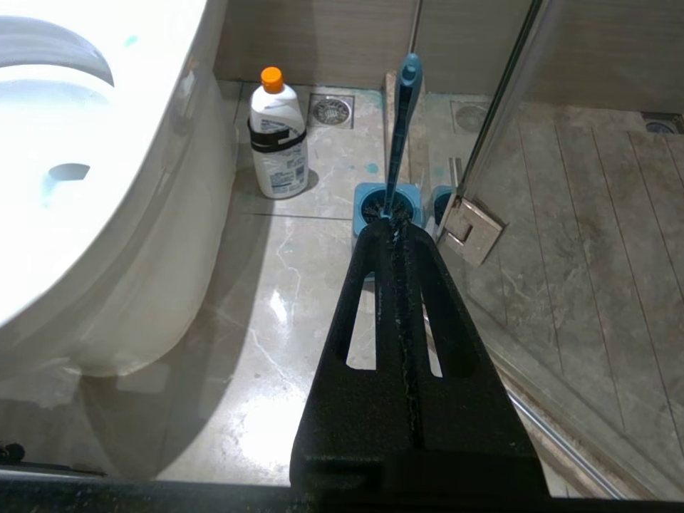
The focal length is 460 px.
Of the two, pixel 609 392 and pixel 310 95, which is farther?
pixel 310 95

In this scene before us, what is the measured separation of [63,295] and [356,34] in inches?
28.29

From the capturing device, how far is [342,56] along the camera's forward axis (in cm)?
90.8

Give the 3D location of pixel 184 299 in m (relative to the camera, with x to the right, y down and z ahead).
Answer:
(-0.246, 0.068, 0.725)

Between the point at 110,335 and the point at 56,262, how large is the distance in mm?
232

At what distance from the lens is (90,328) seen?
18.59 inches

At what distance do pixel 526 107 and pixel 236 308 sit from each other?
545 millimetres

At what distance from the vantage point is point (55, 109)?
1.908ft

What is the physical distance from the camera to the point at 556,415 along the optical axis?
2.030ft

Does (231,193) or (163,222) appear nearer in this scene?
(163,222)

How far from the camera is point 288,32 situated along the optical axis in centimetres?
87.1

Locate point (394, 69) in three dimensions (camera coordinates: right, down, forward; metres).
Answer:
(0.106, -0.378, 0.927)

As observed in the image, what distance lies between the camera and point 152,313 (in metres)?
0.63

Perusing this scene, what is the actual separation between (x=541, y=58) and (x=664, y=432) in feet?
1.89

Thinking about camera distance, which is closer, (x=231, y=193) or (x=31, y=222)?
(x=31, y=222)

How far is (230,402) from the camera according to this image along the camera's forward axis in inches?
26.85

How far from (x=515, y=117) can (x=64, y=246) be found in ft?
1.23

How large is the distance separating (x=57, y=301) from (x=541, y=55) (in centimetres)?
41.2

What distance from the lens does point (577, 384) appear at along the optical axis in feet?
2.16

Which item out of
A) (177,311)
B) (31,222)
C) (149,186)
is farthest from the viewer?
(177,311)

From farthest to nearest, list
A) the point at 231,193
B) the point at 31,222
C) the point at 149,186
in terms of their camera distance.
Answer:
1. the point at 231,193
2. the point at 31,222
3. the point at 149,186

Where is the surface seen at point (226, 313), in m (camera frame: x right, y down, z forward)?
(-0.187, 0.092, 0.752)

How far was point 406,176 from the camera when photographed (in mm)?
803
